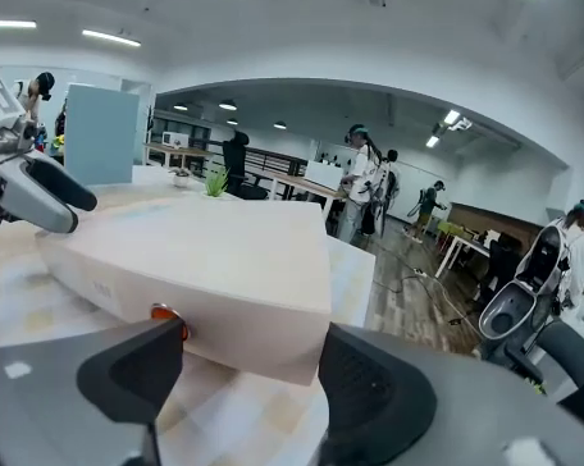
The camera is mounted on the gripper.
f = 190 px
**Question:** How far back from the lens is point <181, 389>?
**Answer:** ~0.12 metres

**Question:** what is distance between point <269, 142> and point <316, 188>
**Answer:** ~4.13 metres

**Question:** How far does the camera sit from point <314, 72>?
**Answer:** ~2.14 metres

